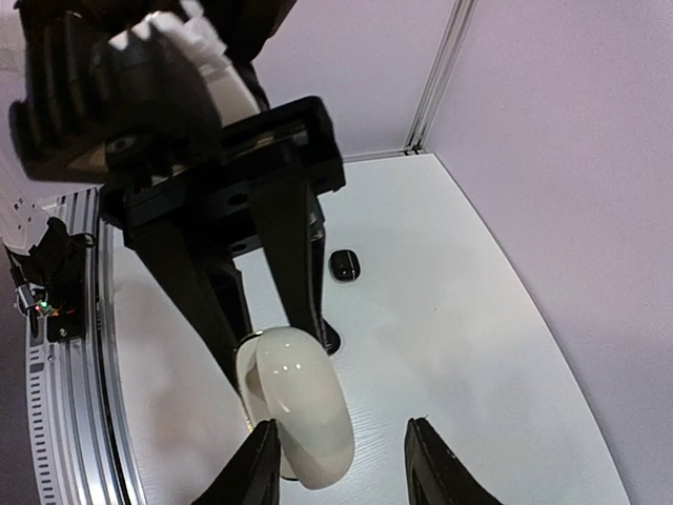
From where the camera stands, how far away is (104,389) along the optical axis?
1.324 feet

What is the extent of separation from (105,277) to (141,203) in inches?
19.40

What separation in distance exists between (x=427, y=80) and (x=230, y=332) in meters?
0.746

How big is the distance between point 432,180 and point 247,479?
74.8 cm

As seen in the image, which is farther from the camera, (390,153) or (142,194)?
(390,153)

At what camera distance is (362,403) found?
463mm

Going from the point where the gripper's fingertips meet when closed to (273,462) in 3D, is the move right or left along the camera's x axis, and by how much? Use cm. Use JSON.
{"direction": "left", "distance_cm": 1.8}

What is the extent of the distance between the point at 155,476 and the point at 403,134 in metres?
0.835

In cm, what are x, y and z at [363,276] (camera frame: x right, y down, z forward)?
(4.1, 4.0, 58.2)

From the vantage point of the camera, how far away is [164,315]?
48.7cm

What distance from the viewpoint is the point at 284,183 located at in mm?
117

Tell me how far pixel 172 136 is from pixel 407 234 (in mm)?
603

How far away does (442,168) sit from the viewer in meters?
0.776

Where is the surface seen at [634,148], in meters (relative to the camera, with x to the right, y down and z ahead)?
(0.407, -0.141, 0.361)

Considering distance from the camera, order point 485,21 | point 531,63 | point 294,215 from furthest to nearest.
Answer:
point 485,21
point 531,63
point 294,215

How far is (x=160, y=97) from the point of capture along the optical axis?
0.050 meters

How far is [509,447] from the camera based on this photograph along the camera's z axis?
0.445 m

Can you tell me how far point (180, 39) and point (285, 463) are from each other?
11.9 centimetres

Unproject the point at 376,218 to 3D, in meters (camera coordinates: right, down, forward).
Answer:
(0.072, -0.061, 0.658)

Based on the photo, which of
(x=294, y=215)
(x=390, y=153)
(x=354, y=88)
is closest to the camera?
(x=294, y=215)

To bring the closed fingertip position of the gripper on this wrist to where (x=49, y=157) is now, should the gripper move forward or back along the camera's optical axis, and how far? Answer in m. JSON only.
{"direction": "back", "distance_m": 0.045}

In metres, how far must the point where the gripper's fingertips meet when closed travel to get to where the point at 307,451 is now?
0.012

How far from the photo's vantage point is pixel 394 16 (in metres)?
0.551

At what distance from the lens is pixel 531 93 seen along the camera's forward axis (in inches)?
19.80

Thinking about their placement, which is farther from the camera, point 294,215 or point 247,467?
point 294,215

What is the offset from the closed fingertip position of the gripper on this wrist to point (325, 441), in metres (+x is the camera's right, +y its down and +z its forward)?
(-0.005, 0.003, 0.003)

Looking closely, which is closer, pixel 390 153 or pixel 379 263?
pixel 379 263
